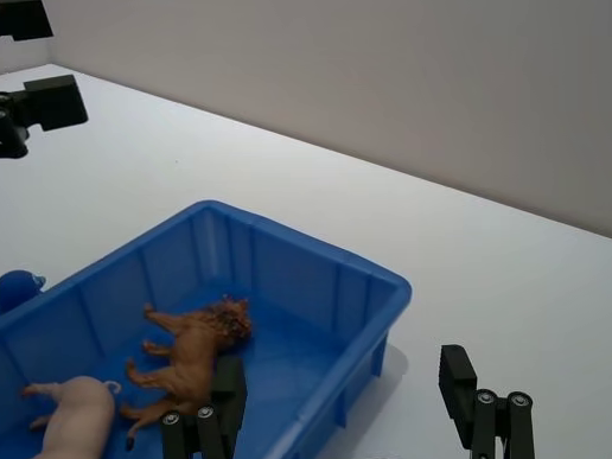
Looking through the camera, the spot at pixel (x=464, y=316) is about 363 millimeters away.
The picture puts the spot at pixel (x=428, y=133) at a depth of 520 millimeters.
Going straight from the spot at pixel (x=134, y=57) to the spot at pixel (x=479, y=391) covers 730 millimeters.
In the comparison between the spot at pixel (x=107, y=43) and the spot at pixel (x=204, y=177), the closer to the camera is the spot at pixel (x=204, y=177).
